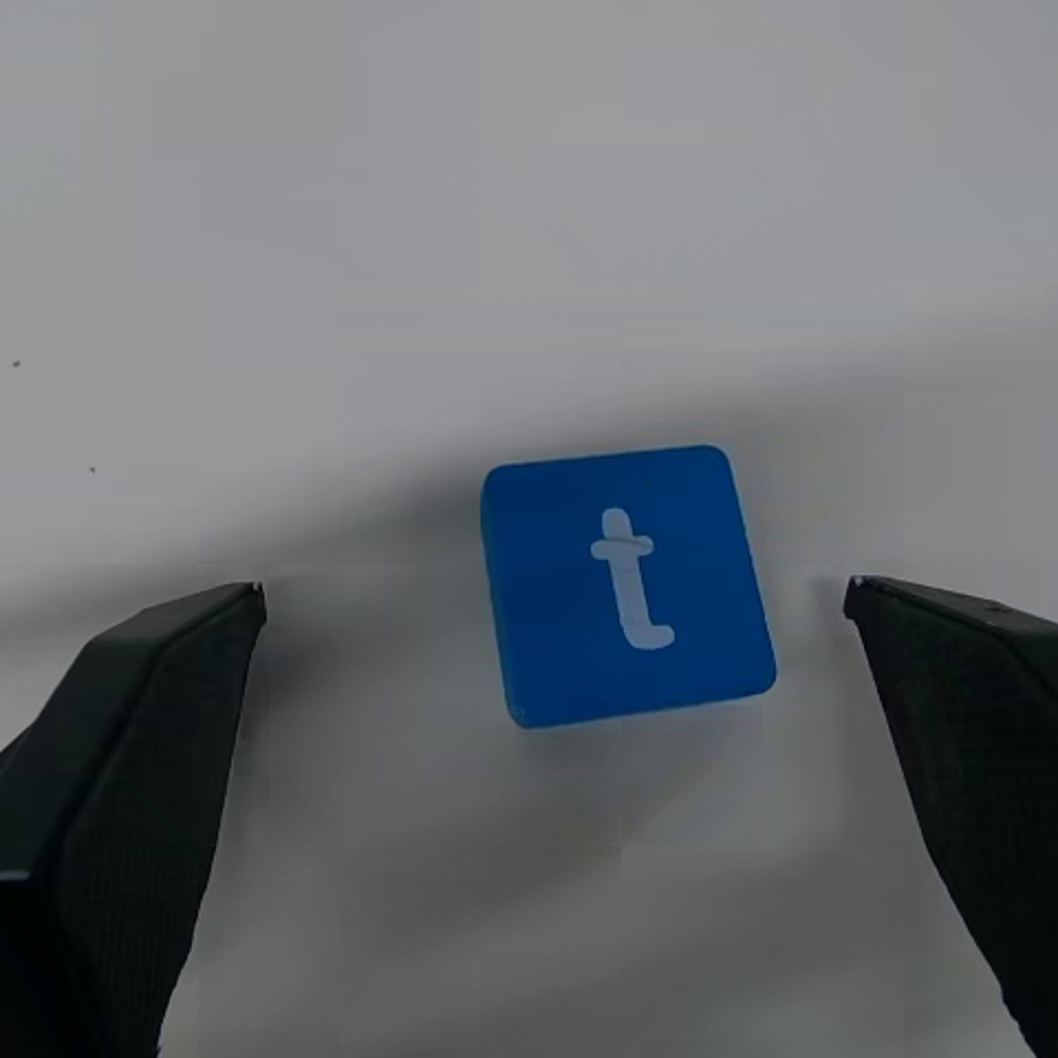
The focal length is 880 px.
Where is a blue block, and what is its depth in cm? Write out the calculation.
Pixel: (624, 594)
Endpoints: (492, 601), (752, 564)
Span in the image = √((752 − 492)² + (601 − 564)²) = 263 px
Actual span ≈ 3.5 cm
Depth = focal length × actual span / span in the image = 880 × 3.5 / 263 = 11.7 cm
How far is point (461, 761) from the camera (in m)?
0.12
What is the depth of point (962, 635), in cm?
8.2
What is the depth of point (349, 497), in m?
0.13
